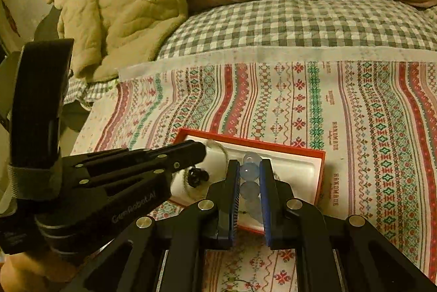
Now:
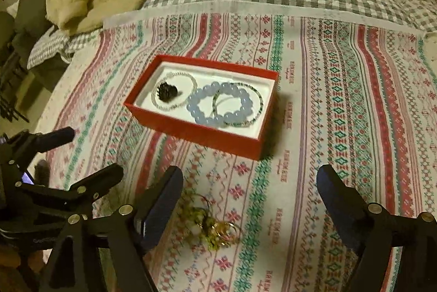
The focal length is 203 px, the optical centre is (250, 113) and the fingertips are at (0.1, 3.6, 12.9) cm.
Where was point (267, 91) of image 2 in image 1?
[311, 171]
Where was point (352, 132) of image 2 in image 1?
[401, 201]
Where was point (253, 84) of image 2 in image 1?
[295, 163]
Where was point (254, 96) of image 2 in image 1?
[298, 179]
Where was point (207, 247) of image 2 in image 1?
out of view
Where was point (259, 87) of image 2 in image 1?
[302, 167]
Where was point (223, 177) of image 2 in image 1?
[268, 263]
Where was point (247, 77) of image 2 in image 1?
[287, 156]
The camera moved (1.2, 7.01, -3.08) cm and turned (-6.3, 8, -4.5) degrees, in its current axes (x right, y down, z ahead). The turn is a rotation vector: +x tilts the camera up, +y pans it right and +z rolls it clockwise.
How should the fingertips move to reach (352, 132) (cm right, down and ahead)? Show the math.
In image 1: (401, 201)
Lens distortion: too large to triangulate
Depth by eye ≈ 23.9 cm
Right of the camera ≈ 13.3 cm
Down from the camera ≈ 2.5 cm
Offset = (right, down, depth) - fingertips = (13.3, 2.5, 23.9) - (0.1, 3.6, 12.9) = (13.2, -1.1, 11.0) cm
Between the fingers? no
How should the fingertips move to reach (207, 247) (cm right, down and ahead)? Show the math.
In image 1: out of view, so can't triangulate
Depth by eye ≈ 18.4 cm
Right of the camera ≈ -4.6 cm
Down from the camera ≈ 14.6 cm
Offset = (right, down, depth) - fingertips = (-4.6, 14.6, 18.4) - (0.1, 3.6, 12.9) = (-4.7, 11.0, 5.5) cm
Between the fingers? no
